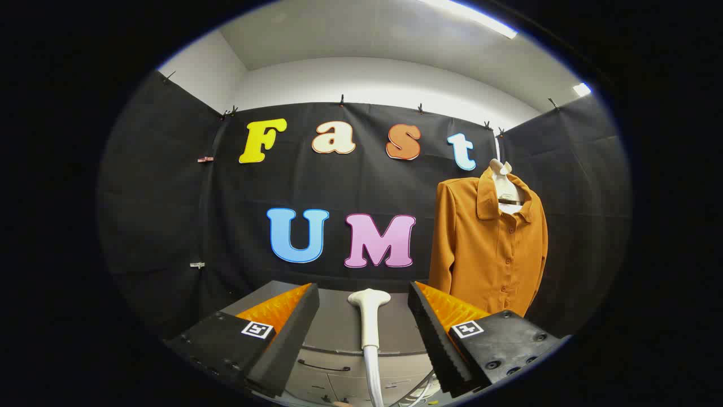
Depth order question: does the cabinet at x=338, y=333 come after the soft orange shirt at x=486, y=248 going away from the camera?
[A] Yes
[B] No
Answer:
[B]
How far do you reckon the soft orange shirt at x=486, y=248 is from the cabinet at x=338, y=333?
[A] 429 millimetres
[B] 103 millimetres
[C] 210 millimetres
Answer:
[A]
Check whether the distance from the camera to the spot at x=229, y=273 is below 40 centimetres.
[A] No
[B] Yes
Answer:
[A]
